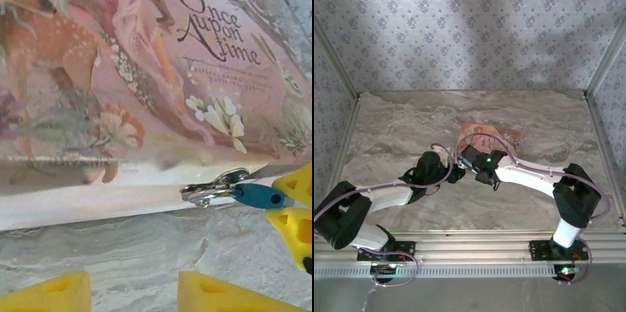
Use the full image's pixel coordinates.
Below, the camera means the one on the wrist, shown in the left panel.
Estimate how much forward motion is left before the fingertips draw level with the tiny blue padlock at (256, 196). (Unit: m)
Approximately 0.065 m.
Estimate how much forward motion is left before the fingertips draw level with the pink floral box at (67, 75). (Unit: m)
Approximately 0.047 m.
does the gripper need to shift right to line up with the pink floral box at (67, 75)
No.
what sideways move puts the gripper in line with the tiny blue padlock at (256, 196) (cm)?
Right by 5.8 cm.
